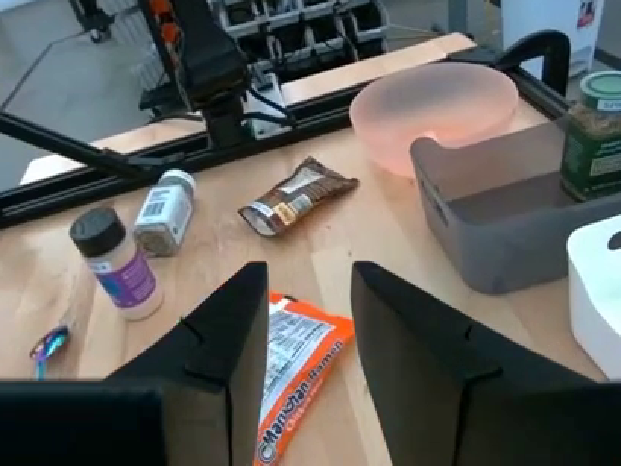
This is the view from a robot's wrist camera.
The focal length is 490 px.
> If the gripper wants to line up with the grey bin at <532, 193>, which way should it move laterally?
right
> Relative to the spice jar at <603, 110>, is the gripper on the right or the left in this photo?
left
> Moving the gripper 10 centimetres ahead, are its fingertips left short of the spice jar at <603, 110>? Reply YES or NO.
YES
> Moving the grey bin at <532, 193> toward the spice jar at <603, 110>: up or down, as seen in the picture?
up
